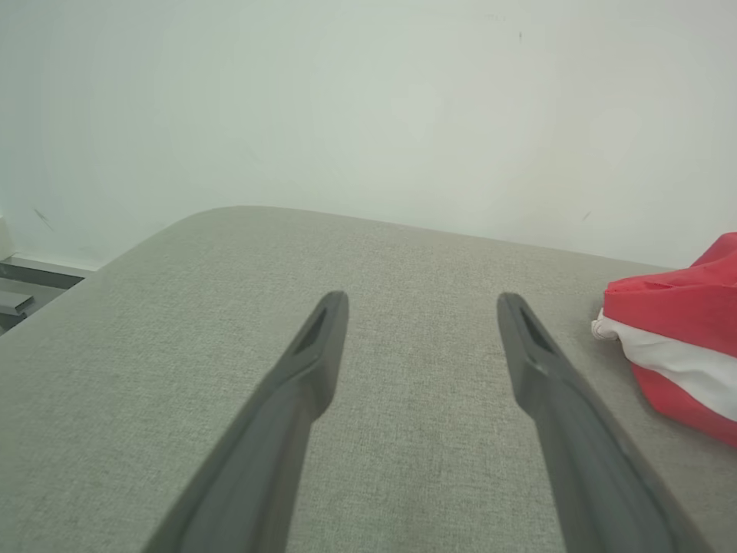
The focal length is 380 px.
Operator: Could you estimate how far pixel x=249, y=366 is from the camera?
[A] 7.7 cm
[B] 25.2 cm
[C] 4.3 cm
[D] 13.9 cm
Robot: [B] 25.2 cm
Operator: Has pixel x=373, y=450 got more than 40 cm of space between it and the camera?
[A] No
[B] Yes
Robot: [A] No
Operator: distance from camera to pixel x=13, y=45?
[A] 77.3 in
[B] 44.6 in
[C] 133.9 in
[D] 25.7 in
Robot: [D] 25.7 in
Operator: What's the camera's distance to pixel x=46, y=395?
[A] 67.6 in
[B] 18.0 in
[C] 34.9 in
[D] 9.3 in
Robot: [D] 9.3 in
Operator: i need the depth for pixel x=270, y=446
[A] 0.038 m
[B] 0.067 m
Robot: [B] 0.067 m
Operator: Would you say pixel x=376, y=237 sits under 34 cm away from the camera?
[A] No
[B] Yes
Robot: [A] No
